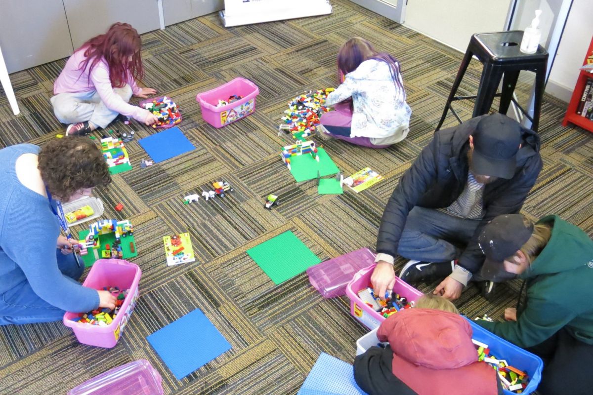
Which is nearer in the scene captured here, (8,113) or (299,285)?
(299,285)

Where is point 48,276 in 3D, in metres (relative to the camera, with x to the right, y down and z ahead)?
(-0.87, 0.28, 1.88)

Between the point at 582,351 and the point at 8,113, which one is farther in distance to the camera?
the point at 8,113

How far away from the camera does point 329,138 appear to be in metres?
3.34

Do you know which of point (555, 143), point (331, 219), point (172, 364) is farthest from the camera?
point (555, 143)

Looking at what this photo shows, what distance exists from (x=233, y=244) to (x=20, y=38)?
7.53 ft

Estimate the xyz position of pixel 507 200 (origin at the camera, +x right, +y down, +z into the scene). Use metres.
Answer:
(0.89, 0.01, 2.25)

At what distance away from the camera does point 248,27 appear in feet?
14.6

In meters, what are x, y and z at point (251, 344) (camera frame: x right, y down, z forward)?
(-0.19, 0.61, 2.23)

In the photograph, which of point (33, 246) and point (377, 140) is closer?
point (33, 246)

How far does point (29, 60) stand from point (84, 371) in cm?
261

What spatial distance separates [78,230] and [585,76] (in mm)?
3050

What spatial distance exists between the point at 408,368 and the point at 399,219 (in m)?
0.79

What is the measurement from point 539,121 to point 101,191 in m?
2.78

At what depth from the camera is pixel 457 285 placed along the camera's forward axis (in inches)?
93.2

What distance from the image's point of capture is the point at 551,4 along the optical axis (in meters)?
2.94

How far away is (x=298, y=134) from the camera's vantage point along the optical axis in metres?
3.34

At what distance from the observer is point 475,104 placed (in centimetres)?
295

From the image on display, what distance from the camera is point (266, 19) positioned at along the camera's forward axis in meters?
4.50

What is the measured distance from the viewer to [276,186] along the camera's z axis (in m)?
3.00

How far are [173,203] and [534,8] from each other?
2374 millimetres

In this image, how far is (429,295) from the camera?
2004 millimetres

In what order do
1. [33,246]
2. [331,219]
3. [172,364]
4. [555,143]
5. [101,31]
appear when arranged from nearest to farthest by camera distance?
1. [33,246]
2. [172,364]
3. [331,219]
4. [555,143]
5. [101,31]
